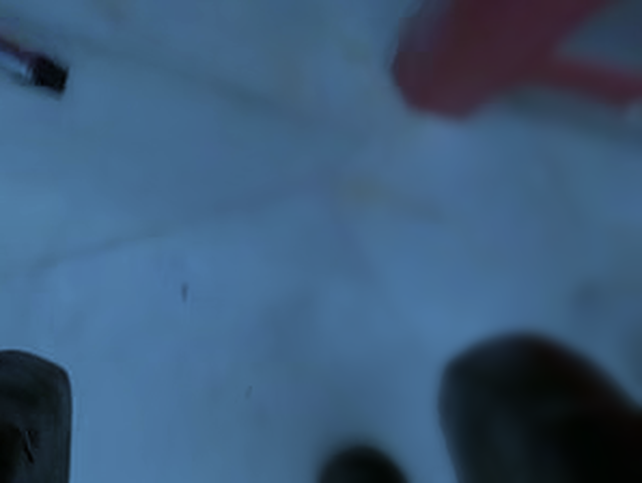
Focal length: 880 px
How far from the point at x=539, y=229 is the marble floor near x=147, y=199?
279 millimetres
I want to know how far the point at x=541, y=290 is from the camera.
642 millimetres
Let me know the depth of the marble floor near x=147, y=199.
627 millimetres
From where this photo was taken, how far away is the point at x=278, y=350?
628 millimetres
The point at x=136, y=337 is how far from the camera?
622 millimetres
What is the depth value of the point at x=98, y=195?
625 millimetres
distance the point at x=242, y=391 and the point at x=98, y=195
177 millimetres
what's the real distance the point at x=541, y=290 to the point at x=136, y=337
291 millimetres
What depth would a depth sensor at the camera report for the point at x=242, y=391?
624 millimetres
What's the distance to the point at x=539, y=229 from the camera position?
644 millimetres
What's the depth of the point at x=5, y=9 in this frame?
628 millimetres
